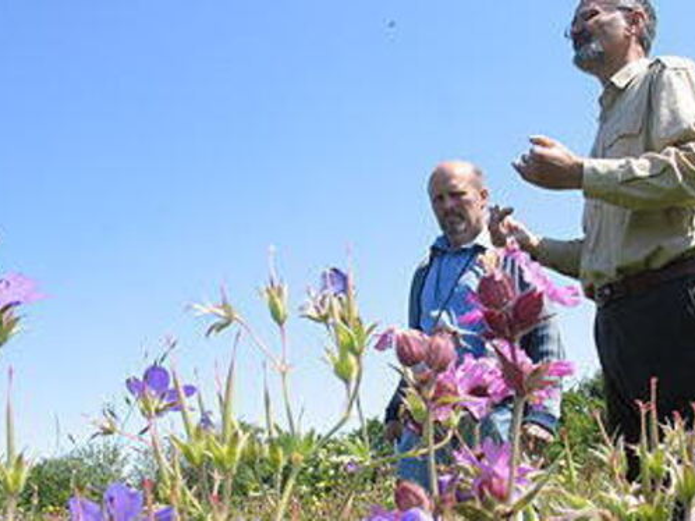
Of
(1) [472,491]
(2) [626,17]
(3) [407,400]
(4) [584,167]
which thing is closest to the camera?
(1) [472,491]

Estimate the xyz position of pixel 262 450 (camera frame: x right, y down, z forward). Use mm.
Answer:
(-58, 131, 733)

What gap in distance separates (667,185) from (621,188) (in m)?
0.10

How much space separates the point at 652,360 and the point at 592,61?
790mm

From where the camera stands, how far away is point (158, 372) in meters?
0.94

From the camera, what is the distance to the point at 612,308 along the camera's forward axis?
2539 millimetres

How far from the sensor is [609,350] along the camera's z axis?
101 inches

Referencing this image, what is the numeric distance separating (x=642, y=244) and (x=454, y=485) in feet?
6.02

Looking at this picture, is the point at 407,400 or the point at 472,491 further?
the point at 407,400

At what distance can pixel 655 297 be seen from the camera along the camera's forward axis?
240 cm

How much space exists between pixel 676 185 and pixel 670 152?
77 millimetres

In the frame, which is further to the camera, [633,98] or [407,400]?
[633,98]

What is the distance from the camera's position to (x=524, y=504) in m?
0.60

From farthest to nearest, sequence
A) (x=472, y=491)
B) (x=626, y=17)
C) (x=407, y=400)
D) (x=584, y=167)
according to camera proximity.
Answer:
1. (x=626, y=17)
2. (x=584, y=167)
3. (x=407, y=400)
4. (x=472, y=491)

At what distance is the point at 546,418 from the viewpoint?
2.18 metres

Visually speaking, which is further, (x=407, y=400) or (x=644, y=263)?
(x=644, y=263)

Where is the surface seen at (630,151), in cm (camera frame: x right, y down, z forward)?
(67, -26, 257)

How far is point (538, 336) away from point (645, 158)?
1.81ft

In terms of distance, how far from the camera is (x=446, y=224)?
9.69 ft

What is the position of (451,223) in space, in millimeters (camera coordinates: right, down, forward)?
(287, -101, 2940)

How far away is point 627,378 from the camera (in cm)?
251

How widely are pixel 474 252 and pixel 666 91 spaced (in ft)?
2.16

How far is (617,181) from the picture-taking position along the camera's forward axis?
7.35 ft
